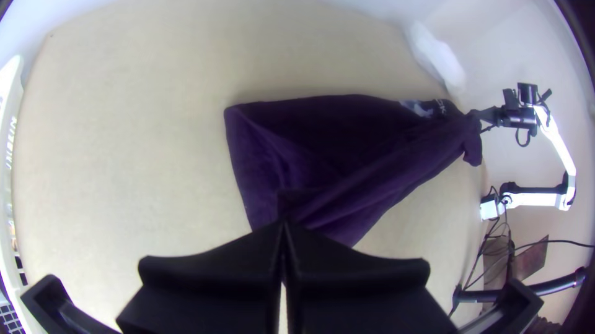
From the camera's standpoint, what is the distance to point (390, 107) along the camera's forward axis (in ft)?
1.020

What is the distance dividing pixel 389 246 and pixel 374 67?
33.1 cm

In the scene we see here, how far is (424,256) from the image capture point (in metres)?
0.268

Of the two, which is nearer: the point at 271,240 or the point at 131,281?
the point at 271,240

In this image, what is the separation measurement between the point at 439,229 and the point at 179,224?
15.92 inches

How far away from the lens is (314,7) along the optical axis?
14.31 inches

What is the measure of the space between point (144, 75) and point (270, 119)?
15.5 cm

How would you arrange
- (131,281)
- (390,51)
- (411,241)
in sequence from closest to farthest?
(131,281)
(411,241)
(390,51)

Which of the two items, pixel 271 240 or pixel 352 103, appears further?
pixel 352 103

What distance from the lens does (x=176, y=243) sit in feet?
0.519

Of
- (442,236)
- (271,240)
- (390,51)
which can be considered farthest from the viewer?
(390,51)

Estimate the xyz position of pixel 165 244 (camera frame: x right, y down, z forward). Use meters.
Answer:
(-0.099, 0.062, 0.154)

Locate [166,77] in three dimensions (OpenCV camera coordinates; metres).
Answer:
(-0.129, -0.104, 0.195)

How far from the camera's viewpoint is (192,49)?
218mm

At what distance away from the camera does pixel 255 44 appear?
0.258 meters

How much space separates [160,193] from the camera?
16.5cm

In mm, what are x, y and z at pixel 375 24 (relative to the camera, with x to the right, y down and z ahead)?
(273, -431, 472)

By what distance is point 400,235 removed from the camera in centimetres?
25.8

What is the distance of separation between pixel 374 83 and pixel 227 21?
27.1cm

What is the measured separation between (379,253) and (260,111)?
221mm

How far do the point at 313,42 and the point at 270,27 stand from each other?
3.04 inches

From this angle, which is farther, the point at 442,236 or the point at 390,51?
the point at 390,51

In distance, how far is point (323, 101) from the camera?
0.262 meters
